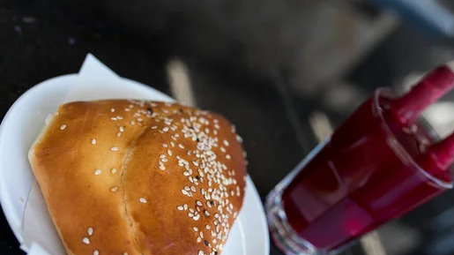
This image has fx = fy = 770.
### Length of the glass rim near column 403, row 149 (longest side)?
Best guess, 7 cm.

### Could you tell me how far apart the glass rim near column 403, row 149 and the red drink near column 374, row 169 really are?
That's roughly 2 cm.

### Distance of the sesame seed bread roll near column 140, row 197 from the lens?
Looks like 35 cm.

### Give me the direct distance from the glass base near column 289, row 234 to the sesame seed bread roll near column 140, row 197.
Roughly 13 cm in a straight line.

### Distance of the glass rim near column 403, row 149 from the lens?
Around 42 cm.

